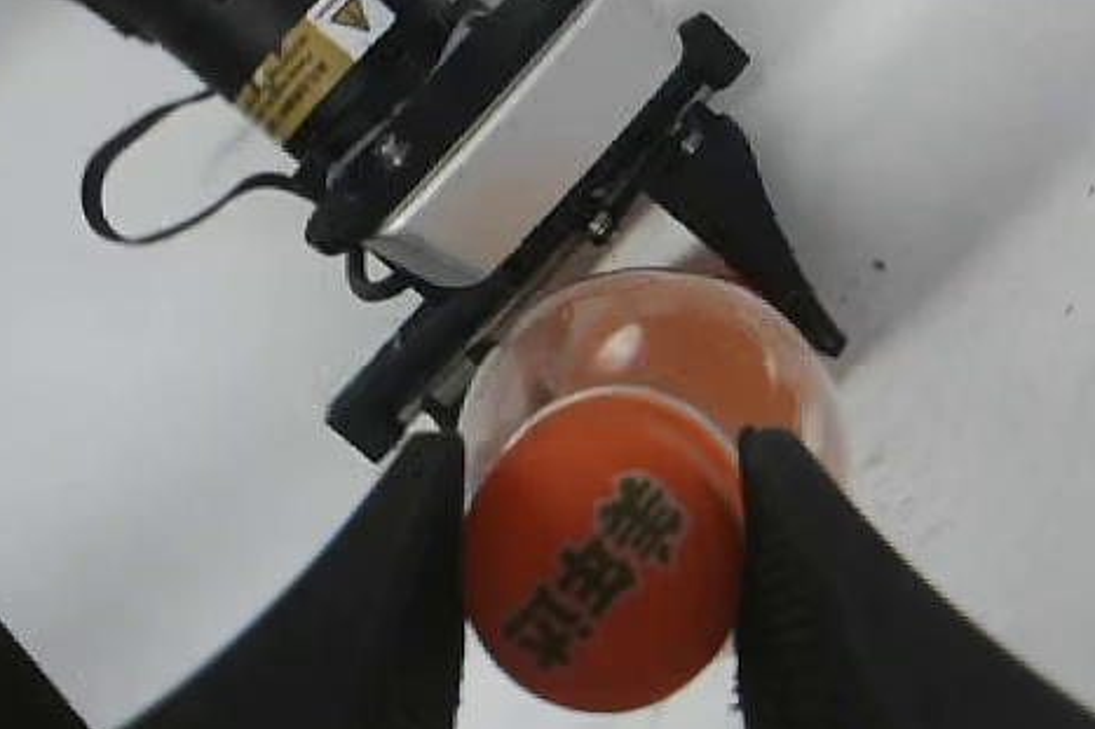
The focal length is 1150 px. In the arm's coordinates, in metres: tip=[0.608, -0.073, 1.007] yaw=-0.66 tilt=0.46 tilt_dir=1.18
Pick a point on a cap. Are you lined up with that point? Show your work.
Cap: pixel (606, 552)
Going straight down, the gripper lands at: (605, 525)
Gap right in the image ≈ 0.001 m
Gap up in the image ≈ -0.002 m
Image right, in the arm's axes = (cos(yaw), sin(yaw)) = (cos(-0.66), sin(-0.66)) = (0.790, -0.613)
Image up, in the arm's axes = (-sin(yaw), cos(yaw)) = (0.613, 0.790)
Move = gap right * image right + gap up * image up = 0.001 * (0.790, -0.613) + (-0.002) * (0.613, 0.790) = (0.000, -0.002) m
New position = tip + move = (0.608, -0.073) + (0.000, -0.002) = (0.608, -0.075) m
Distance to move = sqrt(0.000^2 + (-0.002)^2) = 0.002 m
Lined up (within 0.02 m)? 0.002 < 0.02, so yes
